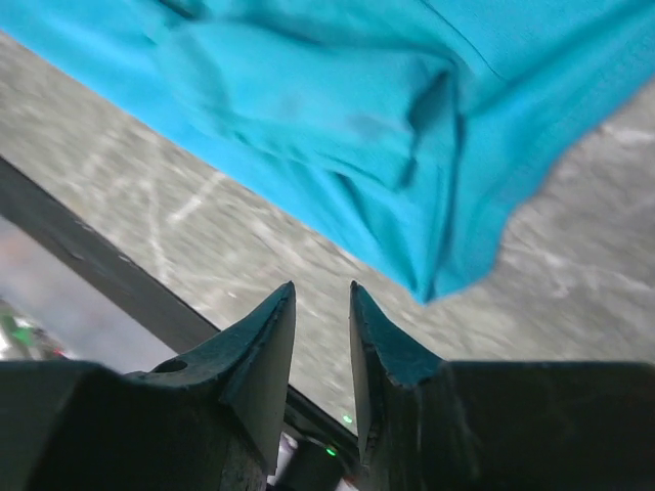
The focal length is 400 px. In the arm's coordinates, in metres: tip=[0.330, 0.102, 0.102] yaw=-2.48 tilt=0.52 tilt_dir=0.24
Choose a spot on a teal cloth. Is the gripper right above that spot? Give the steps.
Teal cloth: pixel (399, 123)
Going straight down, the gripper lands at: (397, 196)
Error right in the image ≈ 0.005 m
Error up in the image ≈ 0.047 m
Image right, in the arm's axes = (cos(yaw), sin(yaw)) = (cos(-2.48), sin(-2.48)) = (-0.789, -0.614)
Image up, in the arm's axes = (-sin(yaw), cos(yaw)) = (0.614, -0.789)
Move = error right * image right + error up * image up = 0.005 * (-0.789, -0.614) + 0.047 * (0.614, -0.789) = (0.025, -0.040) m
Target = tip + move = (0.330, 0.102) + (0.025, -0.040) = (0.355, 0.062) m
Distance to move = sqrt(0.025^2 + (-0.040)^2) = 0.047 m
Lined up (within 0.02 m)? 0.047 >= 0.02, so no
